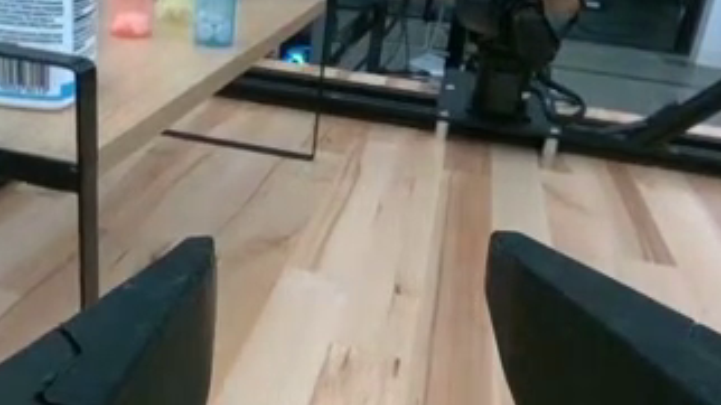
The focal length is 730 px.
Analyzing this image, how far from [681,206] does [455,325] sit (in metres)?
0.315

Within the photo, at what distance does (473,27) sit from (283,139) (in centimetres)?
21.9

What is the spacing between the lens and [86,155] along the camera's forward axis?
22.6 centimetres

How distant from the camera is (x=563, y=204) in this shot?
629 millimetres

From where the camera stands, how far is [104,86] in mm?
302

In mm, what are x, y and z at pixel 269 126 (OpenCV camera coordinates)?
(-91, -76, 713)

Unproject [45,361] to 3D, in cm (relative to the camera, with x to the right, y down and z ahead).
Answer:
(-2.9, 1.5, 6.6)

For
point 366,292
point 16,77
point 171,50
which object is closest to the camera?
point 16,77

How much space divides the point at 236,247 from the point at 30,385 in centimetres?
43.3

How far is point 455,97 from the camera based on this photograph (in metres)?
0.778

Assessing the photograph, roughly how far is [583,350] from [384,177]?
55.5 cm

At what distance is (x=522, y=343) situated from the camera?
0.317 feet

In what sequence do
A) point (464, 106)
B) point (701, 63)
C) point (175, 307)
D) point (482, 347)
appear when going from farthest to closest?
point (701, 63) → point (464, 106) → point (482, 347) → point (175, 307)

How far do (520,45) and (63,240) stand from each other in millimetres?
460

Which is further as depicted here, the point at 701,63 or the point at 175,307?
the point at 701,63

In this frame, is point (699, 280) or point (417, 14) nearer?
point (699, 280)

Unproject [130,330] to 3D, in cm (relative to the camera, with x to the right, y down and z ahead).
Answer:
(-2.3, 1.3, 7.3)

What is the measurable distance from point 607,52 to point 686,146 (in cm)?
354.2

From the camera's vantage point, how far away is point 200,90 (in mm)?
326

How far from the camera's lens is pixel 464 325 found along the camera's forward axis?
445 millimetres

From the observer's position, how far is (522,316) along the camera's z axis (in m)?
0.096

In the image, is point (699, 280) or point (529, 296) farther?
point (699, 280)

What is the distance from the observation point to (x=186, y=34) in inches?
15.91
